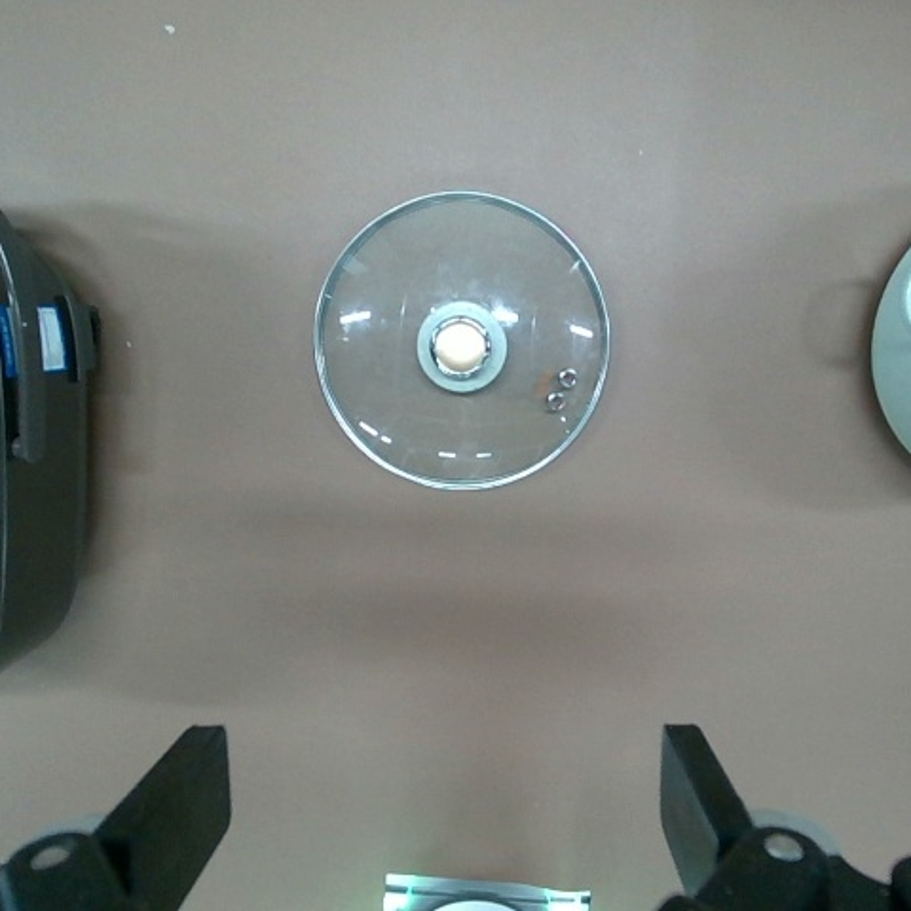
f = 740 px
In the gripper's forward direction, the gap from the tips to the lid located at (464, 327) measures 16 in.
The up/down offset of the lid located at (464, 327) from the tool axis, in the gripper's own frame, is 5 in up.
